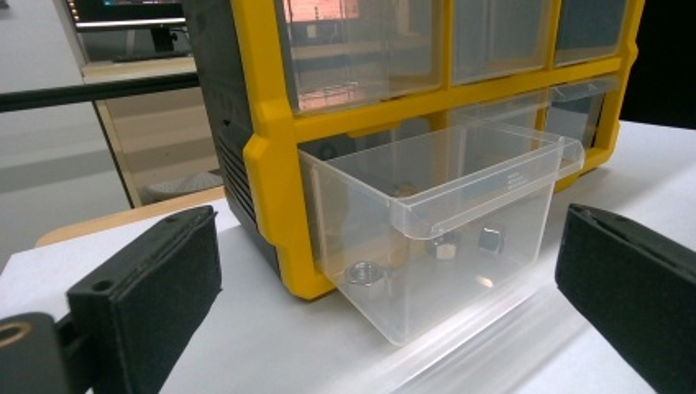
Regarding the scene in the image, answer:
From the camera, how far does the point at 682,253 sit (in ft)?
0.200

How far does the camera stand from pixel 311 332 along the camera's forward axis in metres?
0.211

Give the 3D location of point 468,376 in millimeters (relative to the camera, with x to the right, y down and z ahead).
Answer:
(61, 90, 176)

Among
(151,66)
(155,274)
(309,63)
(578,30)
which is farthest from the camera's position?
(151,66)

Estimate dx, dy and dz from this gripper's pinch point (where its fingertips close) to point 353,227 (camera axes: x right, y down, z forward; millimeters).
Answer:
(-7, 8, 59)

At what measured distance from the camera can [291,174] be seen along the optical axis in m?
0.188

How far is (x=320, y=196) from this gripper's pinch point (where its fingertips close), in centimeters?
7.9

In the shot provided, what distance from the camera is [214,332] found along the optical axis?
21.6cm

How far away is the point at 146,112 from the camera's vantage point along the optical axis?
123.0 cm

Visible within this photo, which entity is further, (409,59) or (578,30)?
(578,30)

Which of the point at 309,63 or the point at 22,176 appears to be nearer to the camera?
the point at 309,63

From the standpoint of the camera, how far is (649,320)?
0.202 ft

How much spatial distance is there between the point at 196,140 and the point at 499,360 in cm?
137.4

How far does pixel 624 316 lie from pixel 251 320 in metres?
0.200

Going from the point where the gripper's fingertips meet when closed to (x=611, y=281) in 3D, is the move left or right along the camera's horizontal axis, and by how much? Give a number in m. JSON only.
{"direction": "right", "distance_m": 0.041}

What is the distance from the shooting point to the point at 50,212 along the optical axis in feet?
3.656

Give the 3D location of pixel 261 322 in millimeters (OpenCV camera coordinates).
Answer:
(-53, 78, 220)

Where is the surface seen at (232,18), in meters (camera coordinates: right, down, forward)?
(-0.056, -0.087, 0.172)

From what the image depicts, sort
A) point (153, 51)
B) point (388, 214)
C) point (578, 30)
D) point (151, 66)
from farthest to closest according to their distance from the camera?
1. point (153, 51)
2. point (151, 66)
3. point (578, 30)
4. point (388, 214)

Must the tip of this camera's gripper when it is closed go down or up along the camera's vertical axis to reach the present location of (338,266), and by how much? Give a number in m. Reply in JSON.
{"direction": "down", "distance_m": 0.033}

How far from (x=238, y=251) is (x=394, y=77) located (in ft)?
0.614

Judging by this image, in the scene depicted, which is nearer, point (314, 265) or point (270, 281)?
point (314, 265)

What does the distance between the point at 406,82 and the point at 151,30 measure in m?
1.689

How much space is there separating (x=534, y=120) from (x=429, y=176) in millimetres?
128

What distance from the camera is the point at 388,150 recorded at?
22.7cm

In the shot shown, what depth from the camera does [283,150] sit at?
0.595 ft

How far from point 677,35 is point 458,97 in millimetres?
889
